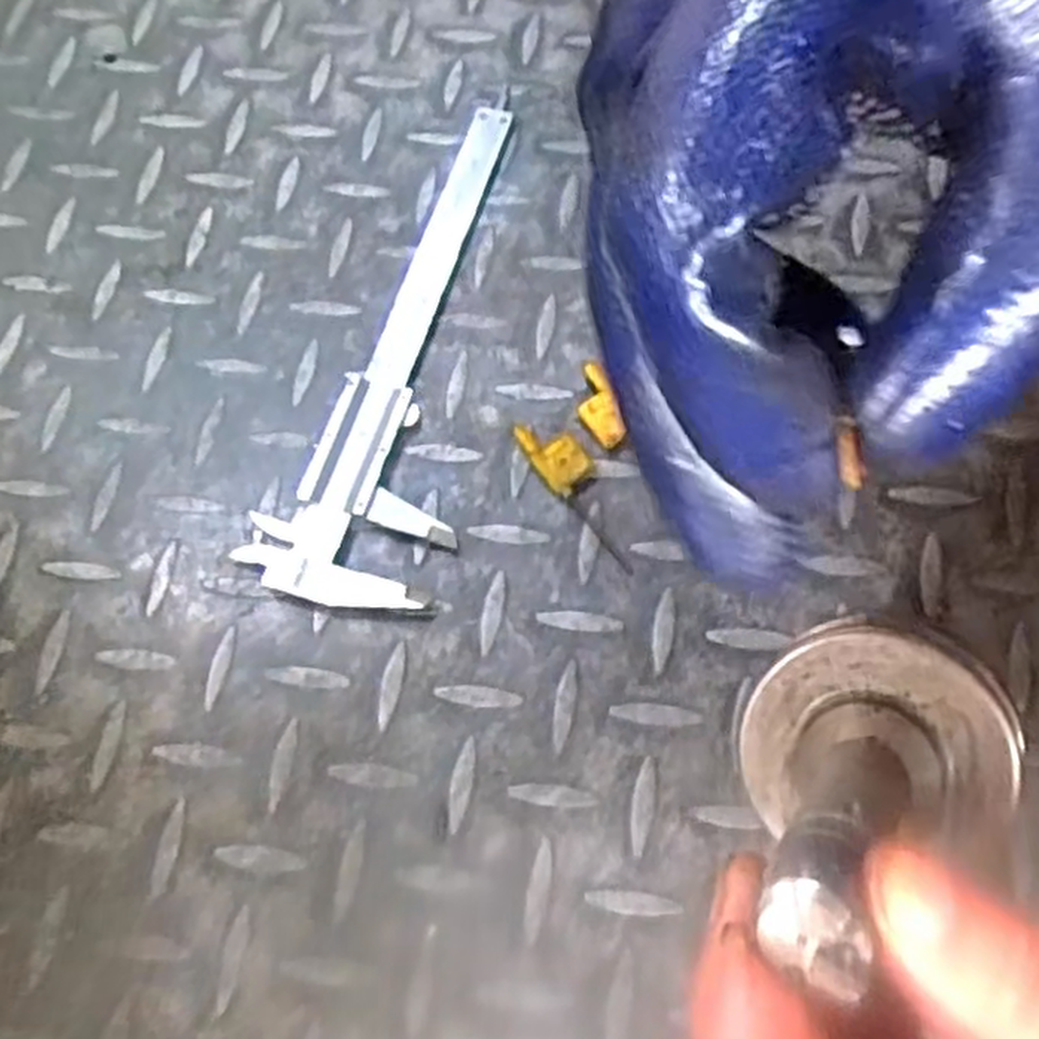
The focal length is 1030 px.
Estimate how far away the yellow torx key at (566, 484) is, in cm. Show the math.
Edge pixels: (512, 427), (632, 569)
Real span ≈ 6.8 cm
Span in the image = √((632 − 512)² + (569 − 427)²) = 186 px
Distance = focal length × real span ÷ span in the image = 1030 × 6.8 ÷ 186 = 37.7 cm
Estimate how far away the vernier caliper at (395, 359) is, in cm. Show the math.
Edge pixels: (506, 108), (250, 566)
Real span ≈ 20.4 cm
Span in the image = √((506 − 250)² + (566 − 108)²) = 525 px
Distance = focal length × real span ÷ span in the image = 1030 × 20.4 ÷ 525 = 40.0 cm
